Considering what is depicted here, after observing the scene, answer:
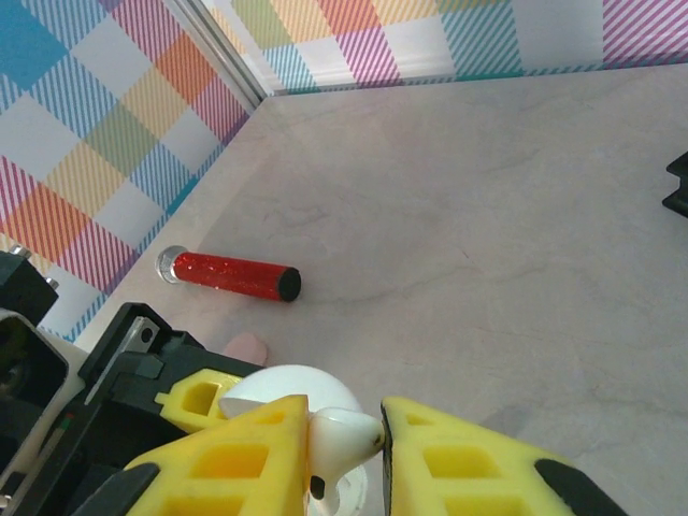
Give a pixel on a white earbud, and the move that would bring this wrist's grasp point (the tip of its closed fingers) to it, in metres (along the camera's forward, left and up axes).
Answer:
(349,428), offset (-0.010, -0.001, 0.002)

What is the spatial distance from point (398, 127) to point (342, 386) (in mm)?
490

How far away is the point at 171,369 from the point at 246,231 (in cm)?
44.9

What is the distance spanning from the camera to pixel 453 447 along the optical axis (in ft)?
0.228

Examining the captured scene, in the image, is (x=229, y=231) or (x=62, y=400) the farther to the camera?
(x=229, y=231)

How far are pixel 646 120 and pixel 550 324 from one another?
22.3 centimetres

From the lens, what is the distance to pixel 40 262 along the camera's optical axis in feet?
2.071

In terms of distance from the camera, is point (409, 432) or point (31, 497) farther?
point (31, 497)

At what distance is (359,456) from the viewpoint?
8.3cm

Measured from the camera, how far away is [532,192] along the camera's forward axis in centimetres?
40.0

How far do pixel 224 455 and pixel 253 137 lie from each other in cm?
72.2

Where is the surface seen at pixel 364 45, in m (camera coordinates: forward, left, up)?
(0.612, -0.038, 0.311)

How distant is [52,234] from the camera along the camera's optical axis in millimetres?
636

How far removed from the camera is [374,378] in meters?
0.367

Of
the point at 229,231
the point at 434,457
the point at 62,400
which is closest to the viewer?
the point at 434,457

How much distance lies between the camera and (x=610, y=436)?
0.267 meters

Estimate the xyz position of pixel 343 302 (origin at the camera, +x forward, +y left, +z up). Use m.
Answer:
(0.432, -0.005, -0.044)

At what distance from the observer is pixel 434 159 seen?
0.489 metres
